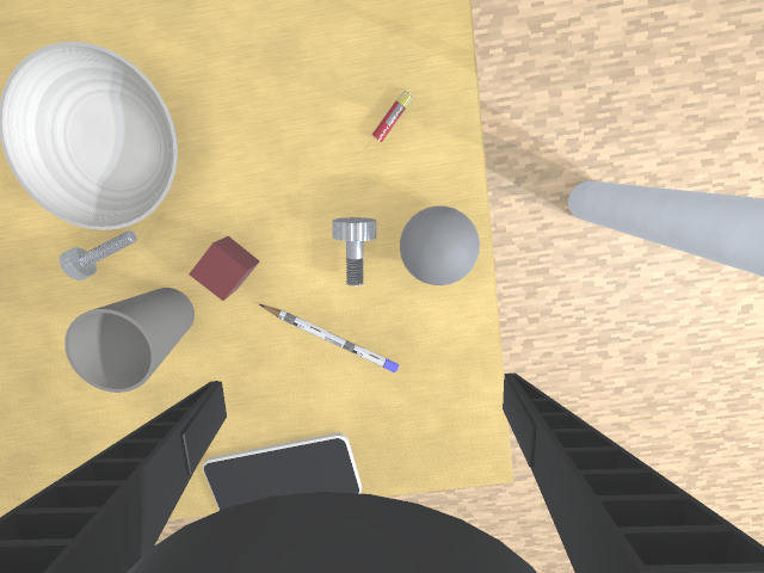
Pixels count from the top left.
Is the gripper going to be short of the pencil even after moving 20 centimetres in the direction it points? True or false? True
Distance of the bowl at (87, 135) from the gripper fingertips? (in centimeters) 38
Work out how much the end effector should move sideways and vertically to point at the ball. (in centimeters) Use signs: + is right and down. [5, -2]
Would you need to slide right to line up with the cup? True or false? False
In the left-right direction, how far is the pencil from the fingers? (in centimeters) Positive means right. -4
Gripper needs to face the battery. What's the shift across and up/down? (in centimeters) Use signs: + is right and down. [1, -11]
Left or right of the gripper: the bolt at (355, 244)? left
